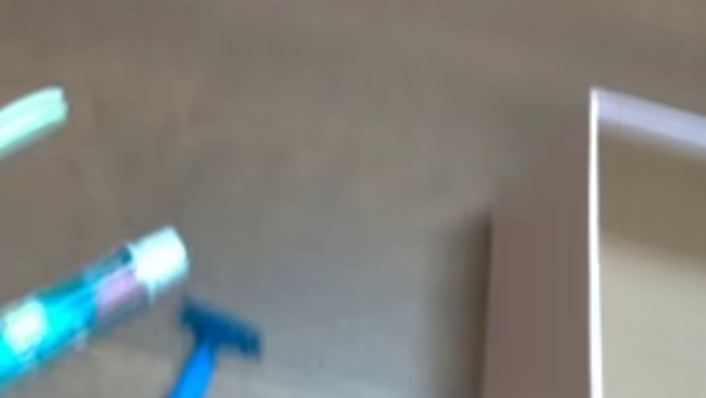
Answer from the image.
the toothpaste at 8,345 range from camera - 0.329 metres
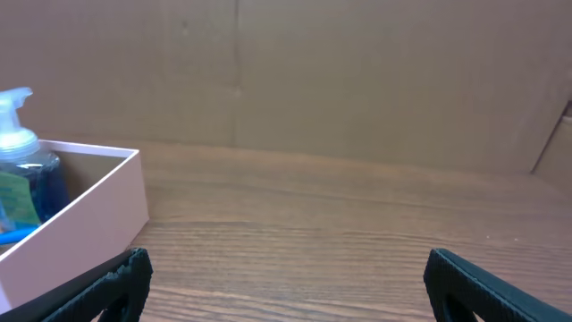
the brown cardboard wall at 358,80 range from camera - 0.566 metres
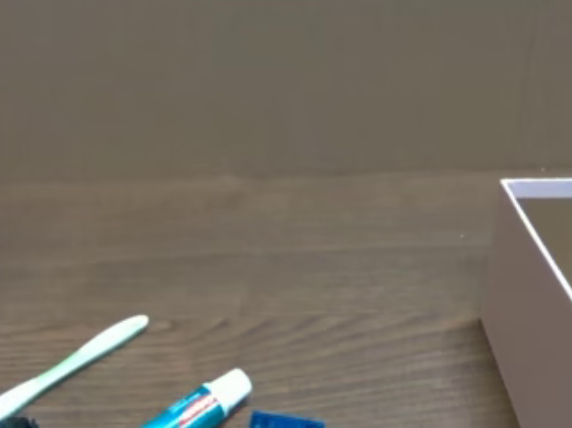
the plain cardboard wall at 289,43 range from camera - 0.563 metres
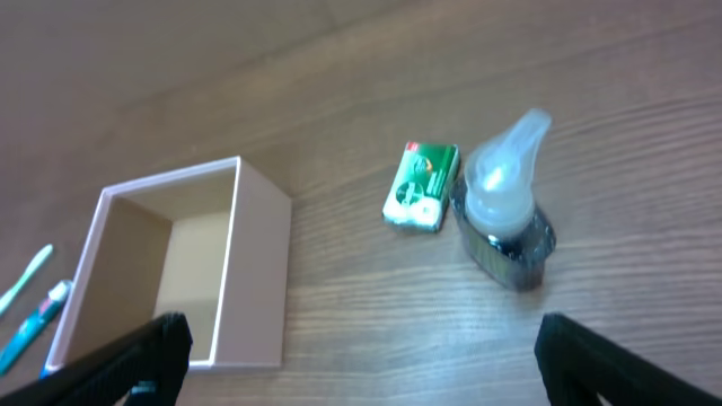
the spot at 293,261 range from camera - 0.407 metres
